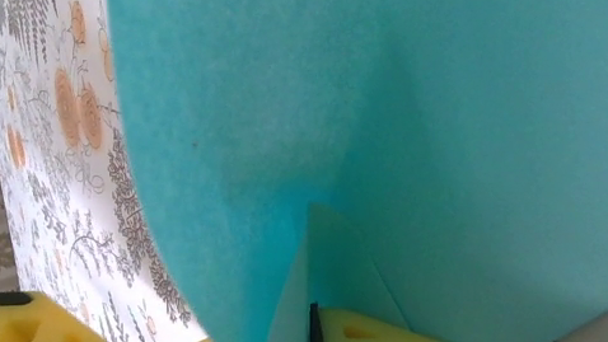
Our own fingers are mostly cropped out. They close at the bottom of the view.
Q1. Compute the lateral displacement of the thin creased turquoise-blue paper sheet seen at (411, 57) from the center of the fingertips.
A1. 0.5 inches to the right

